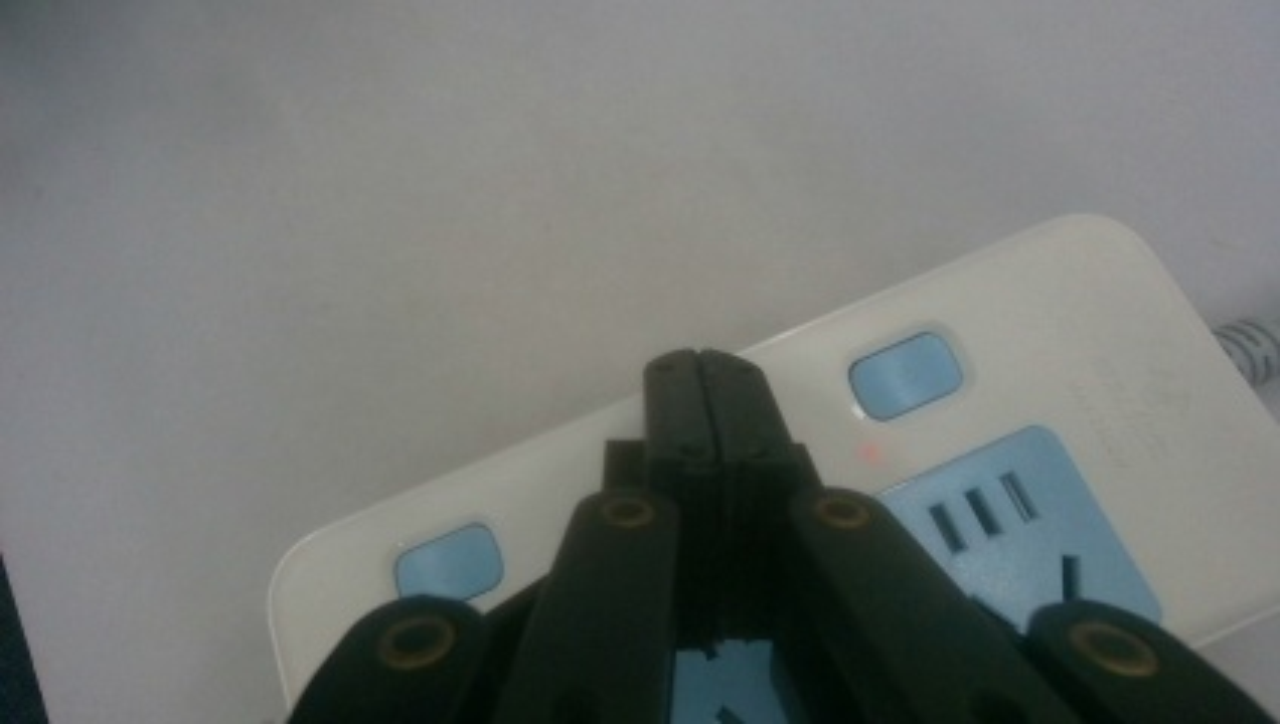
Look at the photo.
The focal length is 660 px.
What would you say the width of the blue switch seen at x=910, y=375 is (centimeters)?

1.1

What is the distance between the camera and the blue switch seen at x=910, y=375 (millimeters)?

112

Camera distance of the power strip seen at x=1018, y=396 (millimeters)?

109

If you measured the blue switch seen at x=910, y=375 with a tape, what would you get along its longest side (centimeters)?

1.8

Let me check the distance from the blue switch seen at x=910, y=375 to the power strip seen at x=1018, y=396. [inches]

0.7

